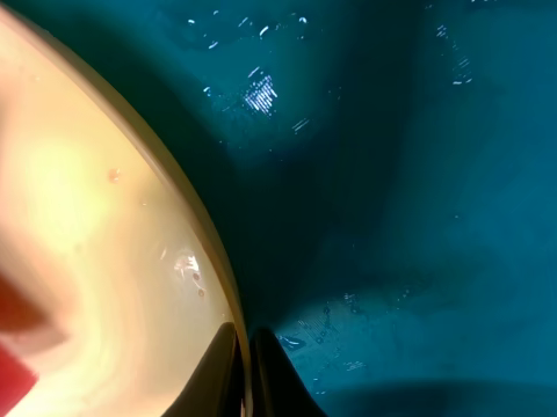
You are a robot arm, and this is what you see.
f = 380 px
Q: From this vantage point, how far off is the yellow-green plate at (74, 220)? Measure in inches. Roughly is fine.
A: 4
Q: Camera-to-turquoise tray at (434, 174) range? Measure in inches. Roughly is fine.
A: 3
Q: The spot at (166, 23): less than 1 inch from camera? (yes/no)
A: no
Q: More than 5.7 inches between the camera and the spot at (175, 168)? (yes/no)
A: no
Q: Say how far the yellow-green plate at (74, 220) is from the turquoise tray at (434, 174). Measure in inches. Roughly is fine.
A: 3
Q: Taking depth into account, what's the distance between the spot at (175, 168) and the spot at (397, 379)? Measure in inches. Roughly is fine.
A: 3
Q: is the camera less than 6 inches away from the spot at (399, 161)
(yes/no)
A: yes
